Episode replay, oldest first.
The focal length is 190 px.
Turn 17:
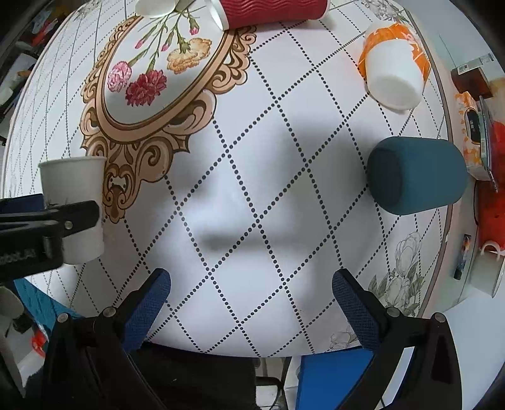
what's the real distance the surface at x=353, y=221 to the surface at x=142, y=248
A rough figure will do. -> about 27 centimeters
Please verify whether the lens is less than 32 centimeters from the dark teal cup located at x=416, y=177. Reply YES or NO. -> YES
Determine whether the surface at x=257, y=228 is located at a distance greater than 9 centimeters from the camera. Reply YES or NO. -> YES
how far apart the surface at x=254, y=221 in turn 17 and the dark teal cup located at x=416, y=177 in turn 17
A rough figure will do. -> about 18 centimeters
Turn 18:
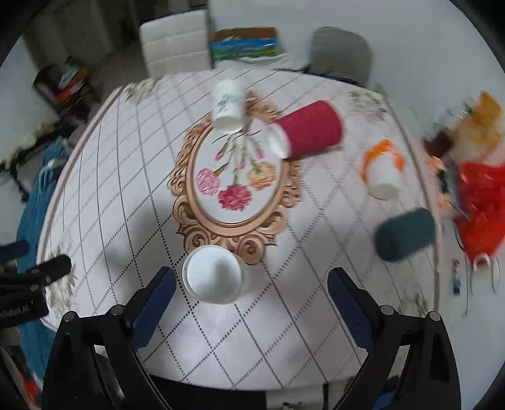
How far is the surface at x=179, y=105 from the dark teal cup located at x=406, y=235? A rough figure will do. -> about 47 centimeters
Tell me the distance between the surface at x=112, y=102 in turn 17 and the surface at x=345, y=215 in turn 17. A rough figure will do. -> about 36 centimeters
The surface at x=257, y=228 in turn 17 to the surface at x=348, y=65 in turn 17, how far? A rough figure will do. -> about 28 centimeters
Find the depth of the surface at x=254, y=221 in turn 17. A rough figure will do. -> about 22 centimeters
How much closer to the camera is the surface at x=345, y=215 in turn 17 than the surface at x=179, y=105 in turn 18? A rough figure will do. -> 12 centimeters
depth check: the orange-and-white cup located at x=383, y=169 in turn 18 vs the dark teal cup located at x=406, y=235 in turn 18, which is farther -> the orange-and-white cup
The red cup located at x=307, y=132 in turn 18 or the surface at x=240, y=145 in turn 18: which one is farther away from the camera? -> the surface at x=240, y=145 in turn 18
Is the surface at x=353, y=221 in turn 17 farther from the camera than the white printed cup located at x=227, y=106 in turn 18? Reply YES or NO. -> NO
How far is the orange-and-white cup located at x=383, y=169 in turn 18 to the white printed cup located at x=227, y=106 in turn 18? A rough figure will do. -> about 26 centimeters
